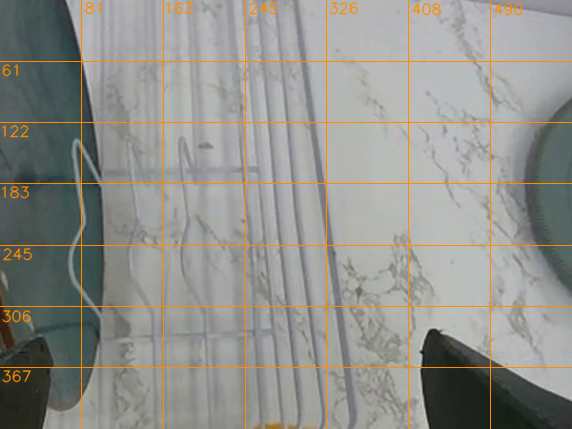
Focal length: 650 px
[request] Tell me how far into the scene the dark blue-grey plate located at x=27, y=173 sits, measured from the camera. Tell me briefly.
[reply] It's roughly 26.3 centimetres from the lens.
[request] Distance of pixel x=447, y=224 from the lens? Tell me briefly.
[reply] Roughly 46.2 centimetres.
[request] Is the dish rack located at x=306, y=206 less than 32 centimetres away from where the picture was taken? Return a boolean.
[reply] false
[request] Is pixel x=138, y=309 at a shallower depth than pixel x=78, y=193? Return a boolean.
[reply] false
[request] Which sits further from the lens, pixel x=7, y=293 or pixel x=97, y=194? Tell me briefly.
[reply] Pixel x=97, y=194.
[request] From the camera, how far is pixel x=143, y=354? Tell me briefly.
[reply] It's about 38.5 centimetres away.
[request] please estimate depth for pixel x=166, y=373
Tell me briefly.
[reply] 38.2 centimetres.
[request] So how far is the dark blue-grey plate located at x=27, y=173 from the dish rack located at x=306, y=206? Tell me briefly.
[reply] Close to 22.2 centimetres.
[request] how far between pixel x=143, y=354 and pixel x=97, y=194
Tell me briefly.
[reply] That's roughly 10.0 centimetres.
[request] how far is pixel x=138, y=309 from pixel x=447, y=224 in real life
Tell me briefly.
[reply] The distance is about 22.2 centimetres.
